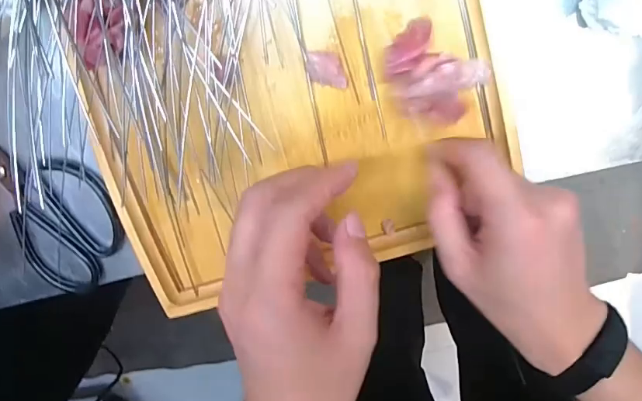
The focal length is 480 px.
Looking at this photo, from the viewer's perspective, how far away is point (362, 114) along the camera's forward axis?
28.3cm

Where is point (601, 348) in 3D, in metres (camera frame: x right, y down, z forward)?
(0.177, 0.096, 0.257)

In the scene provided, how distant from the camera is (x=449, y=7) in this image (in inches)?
10.16

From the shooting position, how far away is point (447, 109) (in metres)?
0.263

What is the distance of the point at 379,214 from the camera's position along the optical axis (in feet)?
0.988

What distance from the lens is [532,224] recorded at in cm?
21.4

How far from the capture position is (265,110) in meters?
0.287

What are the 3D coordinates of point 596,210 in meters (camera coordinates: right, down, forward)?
(0.703, 0.021, 1.082)

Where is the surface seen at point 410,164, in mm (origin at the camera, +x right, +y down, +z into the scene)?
(55, -22, 289)

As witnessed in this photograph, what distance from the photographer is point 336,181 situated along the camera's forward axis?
0.220 metres

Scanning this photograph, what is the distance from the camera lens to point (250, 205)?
21.4 centimetres

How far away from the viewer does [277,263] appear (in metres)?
0.197
